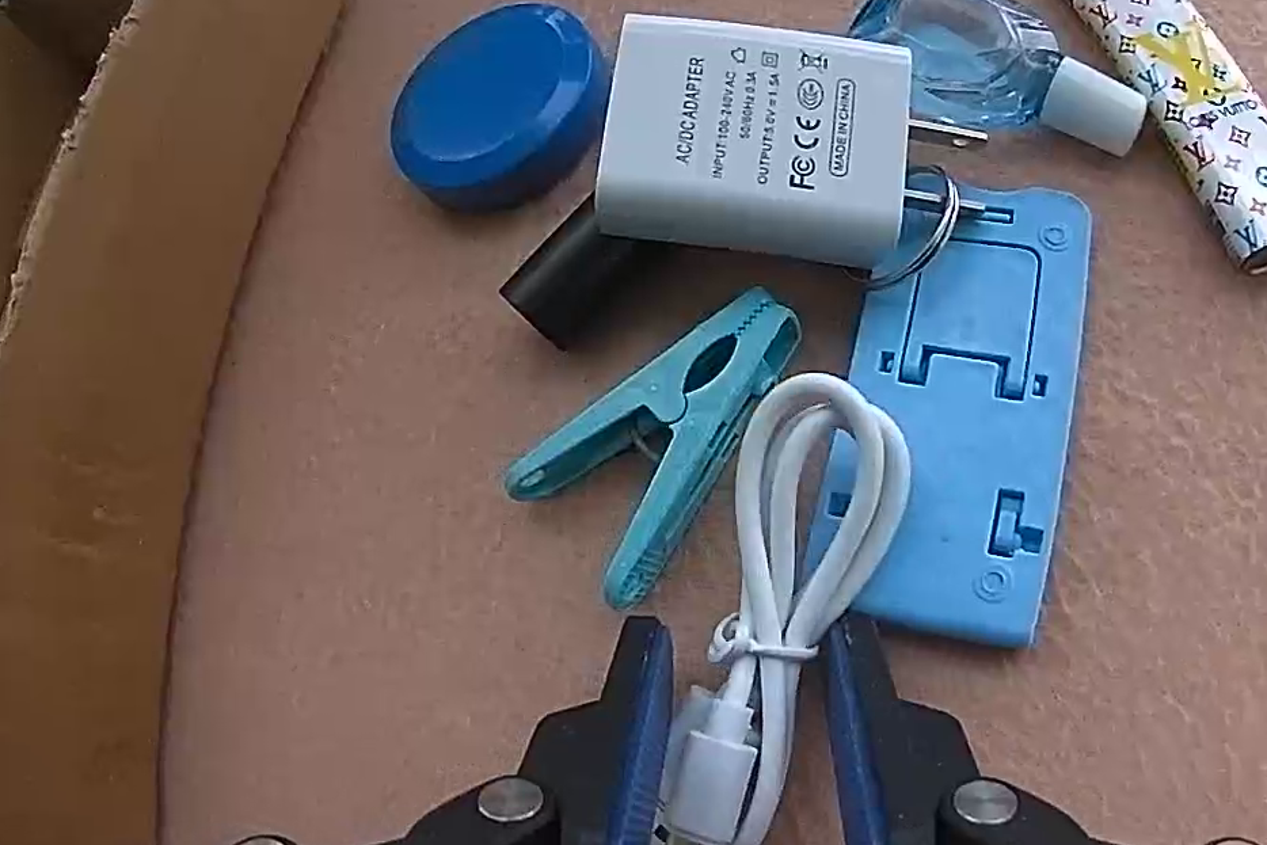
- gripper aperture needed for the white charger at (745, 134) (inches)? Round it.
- 2 in
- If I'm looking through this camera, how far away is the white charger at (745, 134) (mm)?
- 120 mm
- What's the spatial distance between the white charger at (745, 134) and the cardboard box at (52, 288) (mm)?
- 134 mm
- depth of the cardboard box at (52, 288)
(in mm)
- 118 mm
